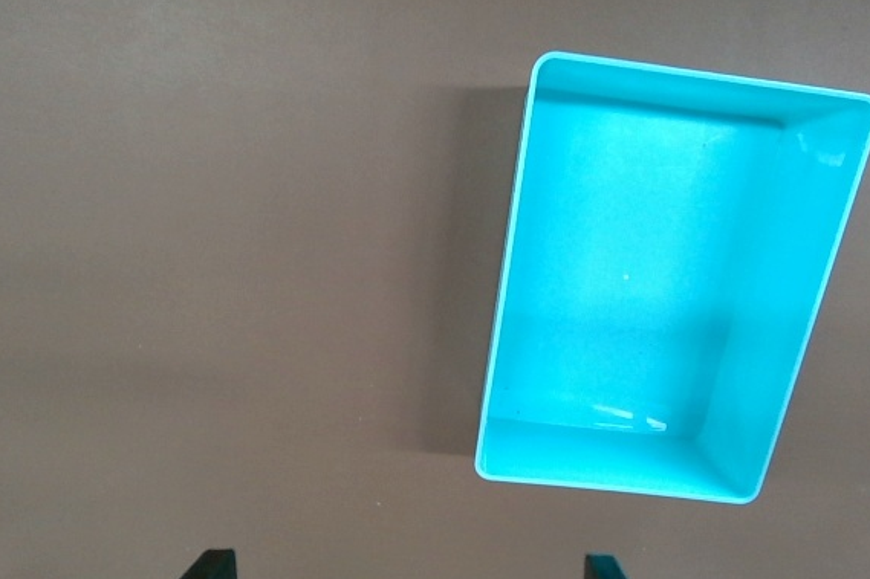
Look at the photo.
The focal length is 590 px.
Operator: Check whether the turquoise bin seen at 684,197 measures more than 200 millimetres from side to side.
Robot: yes
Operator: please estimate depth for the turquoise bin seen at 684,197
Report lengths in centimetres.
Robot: around 51.3 centimetres
